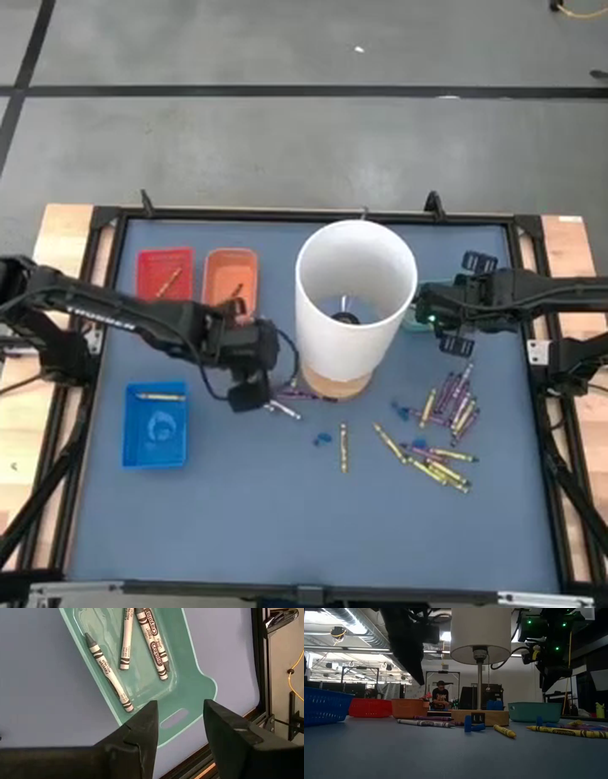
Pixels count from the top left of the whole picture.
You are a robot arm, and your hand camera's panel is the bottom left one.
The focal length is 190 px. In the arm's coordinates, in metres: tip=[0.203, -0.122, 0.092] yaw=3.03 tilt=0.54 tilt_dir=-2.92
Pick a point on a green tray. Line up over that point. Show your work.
Green tray: pixel (194, 689)
Going straight down, the gripper lands at: (124, 681)
Error right in the picture ≈ 0.073 m
Error up in the picture ≈ -0.011 m
Picture right, in the arm's axes = (cos(yaw), sin(yaw)) = (cos(3.03), sin(3.03)) = (-0.994, 0.111)
Picture up, in the arm's axes = (-sin(yaw), cos(yaw)) = (-0.111, -0.994)
Move = error right × picture right + error up × picture up = 0.073 × (-0.994, 0.111) + (-0.011) × (-0.111, -0.994) = (-0.071, 0.019) m
New position = tip + move = (0.203, -0.122) + (-0.071, 0.019) = (0.132, -0.103) m
Length of the move = √((-0.071)² + 0.019²) = 0.073 m
Lined up already (within 0.02 m)? 0.073 ≥ 0.02, so no
